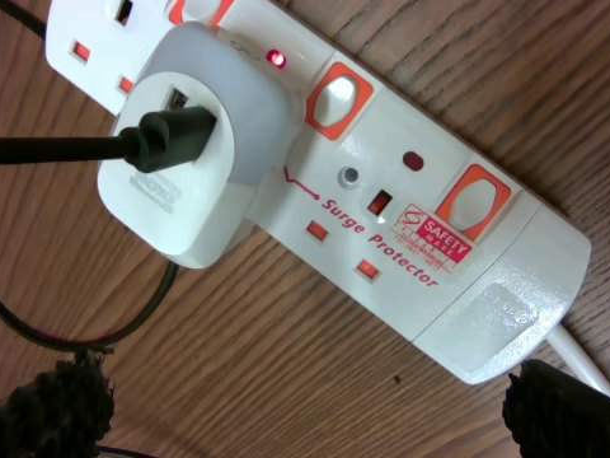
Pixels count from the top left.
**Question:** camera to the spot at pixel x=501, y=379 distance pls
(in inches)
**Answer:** I'd say 7in.

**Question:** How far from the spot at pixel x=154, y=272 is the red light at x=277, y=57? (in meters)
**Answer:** Best guess: 0.13m.

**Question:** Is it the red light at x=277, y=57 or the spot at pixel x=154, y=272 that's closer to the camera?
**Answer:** The red light at x=277, y=57 is in front.

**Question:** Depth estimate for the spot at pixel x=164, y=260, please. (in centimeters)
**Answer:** Approximately 20cm.

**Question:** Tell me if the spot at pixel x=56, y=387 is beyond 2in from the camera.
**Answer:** Yes.

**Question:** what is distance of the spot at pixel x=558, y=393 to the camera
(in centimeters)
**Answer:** The depth is 8cm.

